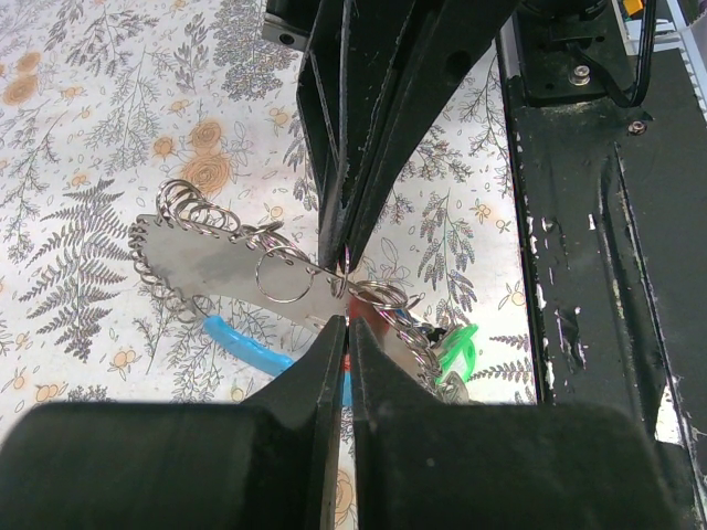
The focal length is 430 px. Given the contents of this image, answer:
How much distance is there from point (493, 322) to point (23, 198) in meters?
0.40

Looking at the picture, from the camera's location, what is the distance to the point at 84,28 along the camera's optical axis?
456 millimetres

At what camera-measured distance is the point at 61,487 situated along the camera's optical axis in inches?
1.19

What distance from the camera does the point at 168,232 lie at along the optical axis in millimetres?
197

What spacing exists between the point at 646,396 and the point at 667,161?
150 mm

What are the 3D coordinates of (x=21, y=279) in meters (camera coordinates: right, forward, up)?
(-0.266, 0.336, -0.007)

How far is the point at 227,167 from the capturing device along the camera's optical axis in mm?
342

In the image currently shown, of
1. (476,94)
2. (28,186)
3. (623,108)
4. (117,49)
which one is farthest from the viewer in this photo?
(117,49)

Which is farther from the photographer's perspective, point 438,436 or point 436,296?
point 436,296

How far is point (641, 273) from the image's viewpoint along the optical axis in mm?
248

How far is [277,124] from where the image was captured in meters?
0.35

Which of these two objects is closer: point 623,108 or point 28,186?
point 623,108

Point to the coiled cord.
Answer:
[181,210]

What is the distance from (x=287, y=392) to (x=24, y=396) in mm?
310

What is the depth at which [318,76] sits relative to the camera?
15.5 cm

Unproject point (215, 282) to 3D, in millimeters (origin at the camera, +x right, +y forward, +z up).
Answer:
(-67, 206, -6)

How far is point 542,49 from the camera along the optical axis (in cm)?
31.7

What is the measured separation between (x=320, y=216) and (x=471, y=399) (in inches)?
5.63
